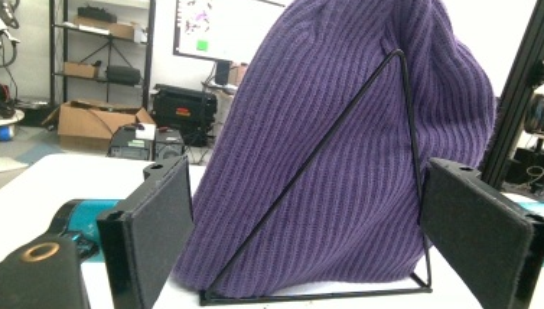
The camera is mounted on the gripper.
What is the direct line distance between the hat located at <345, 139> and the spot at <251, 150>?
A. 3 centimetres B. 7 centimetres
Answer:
B
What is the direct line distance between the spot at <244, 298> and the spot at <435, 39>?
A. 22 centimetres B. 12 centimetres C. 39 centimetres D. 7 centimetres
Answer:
A
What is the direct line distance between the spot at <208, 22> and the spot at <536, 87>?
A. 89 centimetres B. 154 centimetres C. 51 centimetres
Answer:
B
